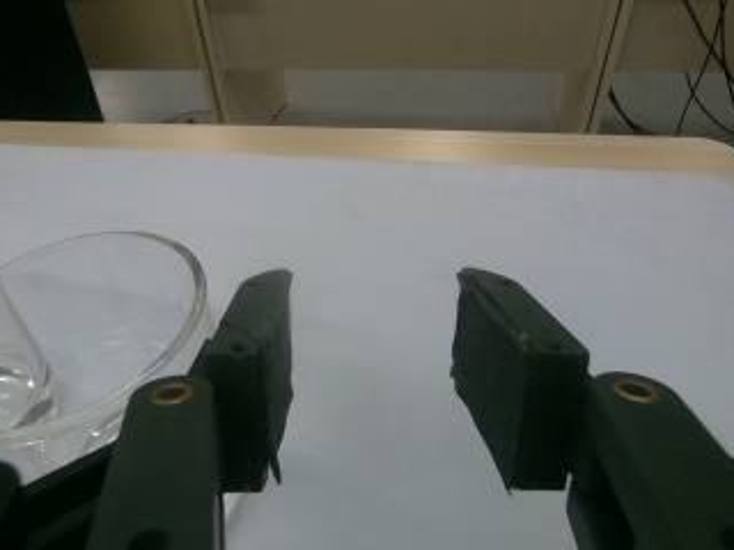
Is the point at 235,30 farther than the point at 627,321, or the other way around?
the point at 235,30

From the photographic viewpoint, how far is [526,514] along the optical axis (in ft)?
0.542

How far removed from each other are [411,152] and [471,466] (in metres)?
0.285

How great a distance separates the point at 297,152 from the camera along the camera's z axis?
0.419 metres

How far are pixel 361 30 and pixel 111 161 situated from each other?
128.6 cm

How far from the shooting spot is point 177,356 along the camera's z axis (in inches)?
4.42

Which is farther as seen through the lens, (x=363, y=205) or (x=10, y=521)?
(x=363, y=205)

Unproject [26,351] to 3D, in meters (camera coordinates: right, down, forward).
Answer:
(-0.108, 0.024, 0.150)

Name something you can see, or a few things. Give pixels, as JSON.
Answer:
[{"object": "glass", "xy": [51, 344]}]

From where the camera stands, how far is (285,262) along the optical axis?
0.273m

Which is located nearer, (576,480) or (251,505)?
(576,480)

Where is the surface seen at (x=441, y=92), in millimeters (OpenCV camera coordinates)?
(334, -828, 2294)

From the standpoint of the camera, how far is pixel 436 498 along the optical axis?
169 mm

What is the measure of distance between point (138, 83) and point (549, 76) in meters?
2.089

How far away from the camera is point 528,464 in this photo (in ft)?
0.252

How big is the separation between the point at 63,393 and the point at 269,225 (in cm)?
15.8

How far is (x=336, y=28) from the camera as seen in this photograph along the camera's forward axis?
1491 millimetres

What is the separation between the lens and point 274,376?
0.080m
